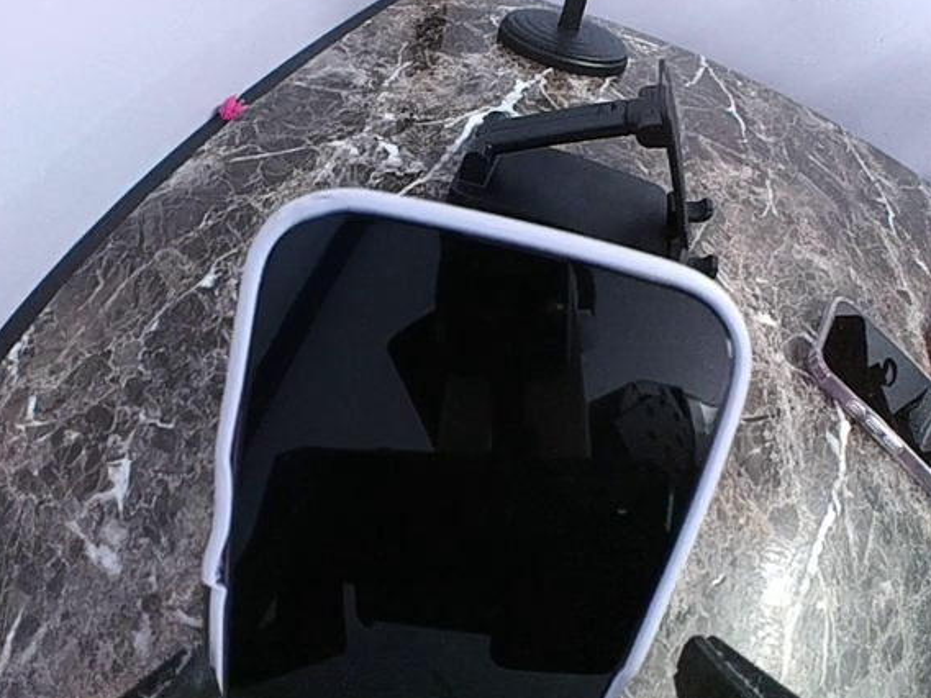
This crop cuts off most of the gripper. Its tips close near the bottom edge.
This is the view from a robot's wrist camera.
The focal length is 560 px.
Question: Compute the left/right, up/down and forward/back components of the move to the phone at <472, 451>, in the hand frame. Give it in mm. Roughly is fine. Number only. Use signs: + is right and up and forward.
Answer: 2, 45, 7

